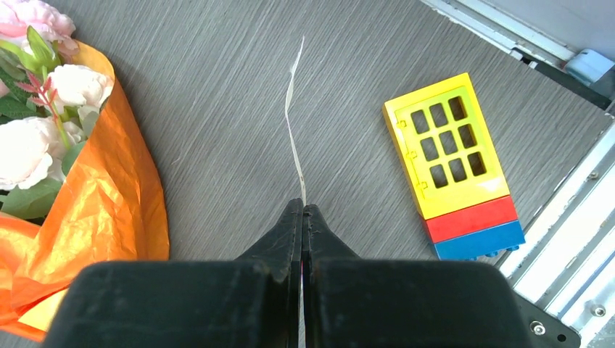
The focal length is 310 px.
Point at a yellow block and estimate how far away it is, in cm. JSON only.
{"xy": [447, 192], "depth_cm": 23.6}
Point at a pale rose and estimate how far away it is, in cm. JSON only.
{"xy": [32, 150], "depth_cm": 23.6}
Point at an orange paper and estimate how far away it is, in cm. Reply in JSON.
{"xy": [105, 222], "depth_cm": 22.0}
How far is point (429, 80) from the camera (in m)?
0.265
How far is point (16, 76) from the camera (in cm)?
26.1
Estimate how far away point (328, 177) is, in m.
0.284
